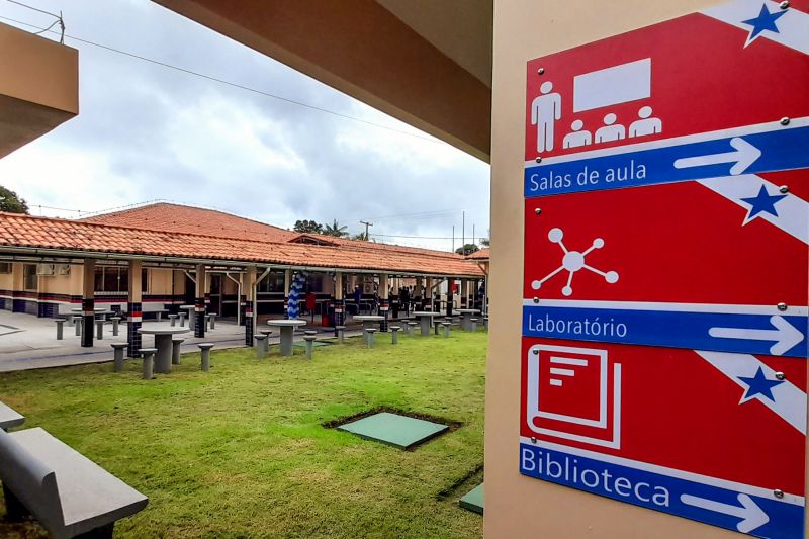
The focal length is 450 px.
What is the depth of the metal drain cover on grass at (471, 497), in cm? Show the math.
Edges: (482, 483), (481, 514)
Real span ~ 25.7 cm
Span in pixels = sqrt((482 - 481)**2 + (514 - 483)**2) = 31 px
Depth = focal length * real span / span in pixels = 450 * 25.7 / 31 = 373.1 cm
